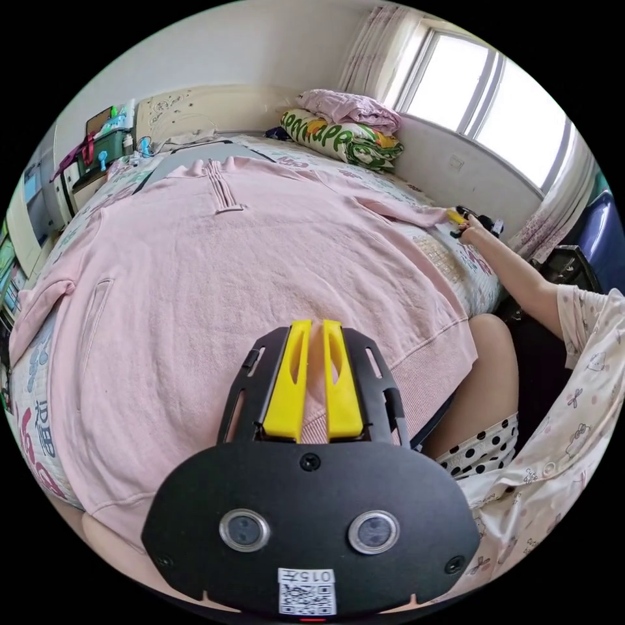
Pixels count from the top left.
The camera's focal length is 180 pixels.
Of the point at [247, 239] and the point at [412, 170], the one farther from the camera is the point at [412, 170].
A string stretched from the point at [412, 170] to the point at [247, 239] would measure 234.9 cm.
Looking at the point at [331, 311] and the point at [176, 364], what sits nearer the lens is the point at [176, 364].
The point at [265, 308] sits 28.7 cm from the camera.
The point at [465, 336] sits 37.7 cm from the camera.
The point at [169, 359] has a depth from the camera of 20.6 cm.
